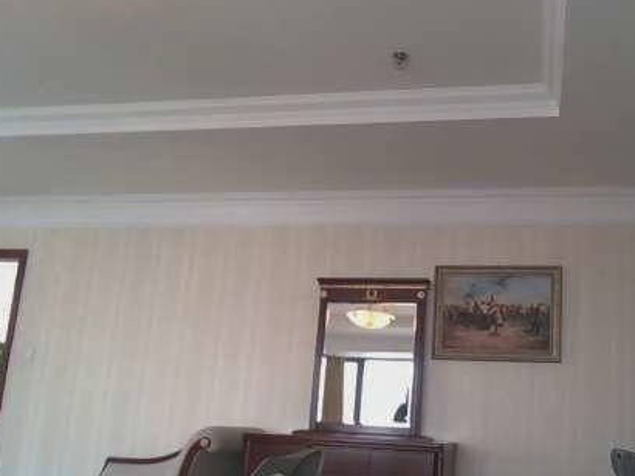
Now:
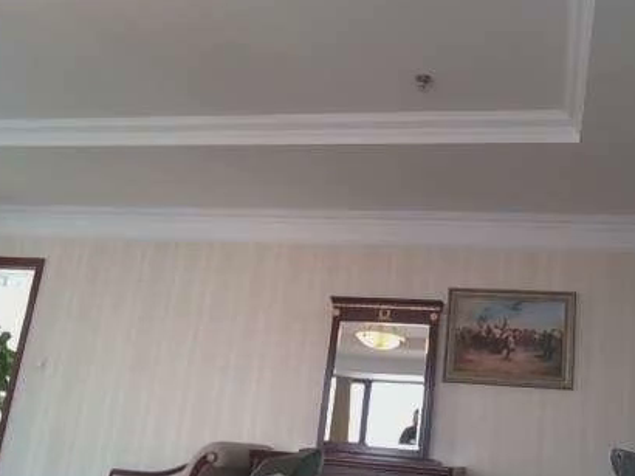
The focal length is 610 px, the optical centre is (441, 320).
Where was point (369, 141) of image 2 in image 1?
[348, 121]
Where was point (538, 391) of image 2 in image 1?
[526, 365]
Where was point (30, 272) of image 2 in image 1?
[13, 263]
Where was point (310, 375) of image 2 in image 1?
[300, 357]
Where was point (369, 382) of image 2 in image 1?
[361, 360]
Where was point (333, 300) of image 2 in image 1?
[320, 281]
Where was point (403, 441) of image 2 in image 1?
[395, 418]
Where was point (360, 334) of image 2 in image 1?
[349, 313]
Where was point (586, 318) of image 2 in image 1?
[572, 291]
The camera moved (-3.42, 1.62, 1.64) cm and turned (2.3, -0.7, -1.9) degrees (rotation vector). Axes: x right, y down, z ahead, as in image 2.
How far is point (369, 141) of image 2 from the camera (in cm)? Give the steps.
Same point in image 1: (348, 121)
Lens distortion: small
With the camera's turn undone = (348, 121) rotated by (-2.3, 0.7, 1.9) degrees = (363, 145)
Parallax in x = 363 - 369 = -6 px, too small to triangulate
Estimated depth: about 303.2 cm
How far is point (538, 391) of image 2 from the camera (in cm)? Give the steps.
Same point in image 1: (526, 365)
Lens distortion: small
With the camera's turn undone = (526, 365) rotated by (-2.3, 0.7, 1.9) degrees = (532, 393)
Parallax in x = 532 - 538 = -6 px, too small to triangulate
Estimated depth: about 355.9 cm
